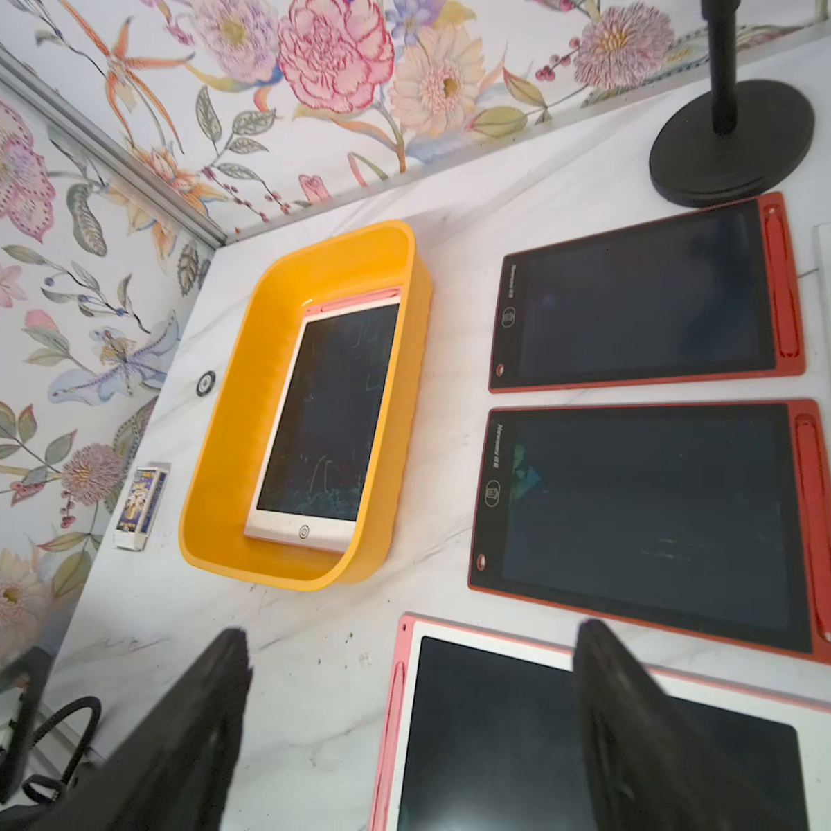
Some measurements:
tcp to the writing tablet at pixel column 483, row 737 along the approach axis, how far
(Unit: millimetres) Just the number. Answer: 131
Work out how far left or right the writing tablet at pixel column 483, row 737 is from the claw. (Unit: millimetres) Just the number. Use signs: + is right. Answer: 56
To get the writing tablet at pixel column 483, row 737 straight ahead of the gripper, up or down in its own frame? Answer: down
